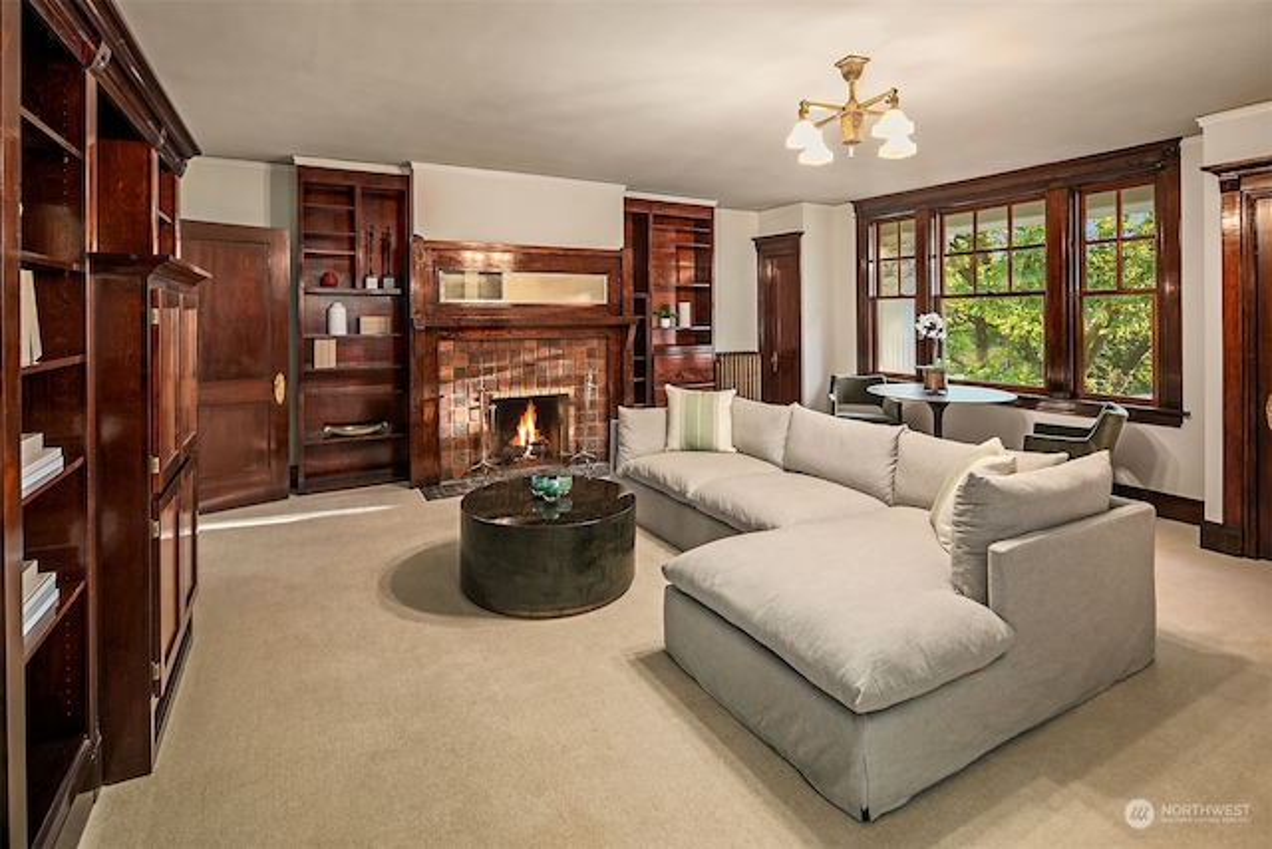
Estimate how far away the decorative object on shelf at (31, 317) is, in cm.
186.5
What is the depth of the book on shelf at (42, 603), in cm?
178.7
